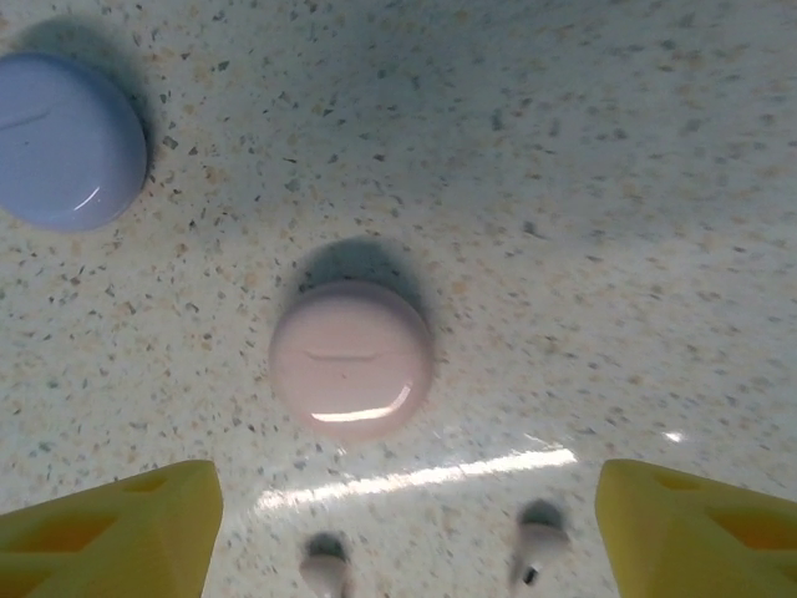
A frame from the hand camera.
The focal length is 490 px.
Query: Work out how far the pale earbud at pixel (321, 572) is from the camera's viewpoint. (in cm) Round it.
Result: 17 cm
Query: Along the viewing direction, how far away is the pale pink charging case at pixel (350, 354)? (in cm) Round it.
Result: 14 cm
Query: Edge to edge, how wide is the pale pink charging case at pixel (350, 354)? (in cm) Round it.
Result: 5 cm
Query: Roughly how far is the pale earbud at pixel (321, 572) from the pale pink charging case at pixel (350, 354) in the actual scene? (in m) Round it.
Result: 0.09 m
